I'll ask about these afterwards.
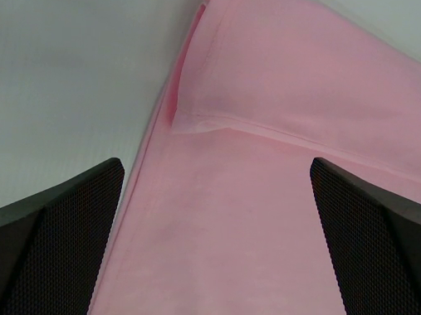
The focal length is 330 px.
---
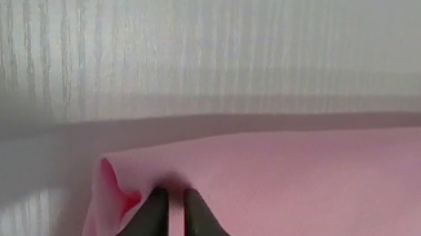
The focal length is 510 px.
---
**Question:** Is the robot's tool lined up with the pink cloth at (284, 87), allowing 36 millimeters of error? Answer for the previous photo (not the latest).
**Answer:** No.

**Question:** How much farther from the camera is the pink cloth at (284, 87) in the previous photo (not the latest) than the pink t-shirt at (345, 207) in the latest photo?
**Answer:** 38 millimeters.

